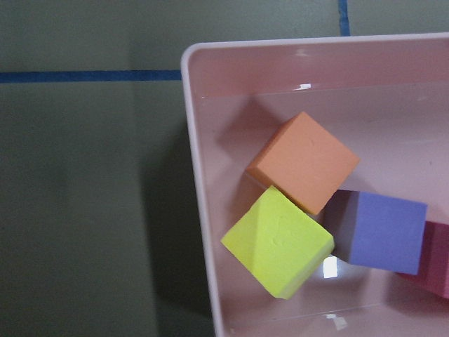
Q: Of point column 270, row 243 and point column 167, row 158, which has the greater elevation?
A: Point column 270, row 243.
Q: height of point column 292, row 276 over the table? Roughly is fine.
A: 6 cm.
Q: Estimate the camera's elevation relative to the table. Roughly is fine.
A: 33 cm.
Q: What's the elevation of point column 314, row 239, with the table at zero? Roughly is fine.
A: 6 cm.
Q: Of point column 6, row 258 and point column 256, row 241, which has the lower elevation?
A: Point column 6, row 258.
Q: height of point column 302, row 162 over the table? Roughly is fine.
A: 6 cm.
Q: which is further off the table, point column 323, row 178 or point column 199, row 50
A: Point column 199, row 50.
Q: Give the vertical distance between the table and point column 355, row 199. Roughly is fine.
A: 5 cm.
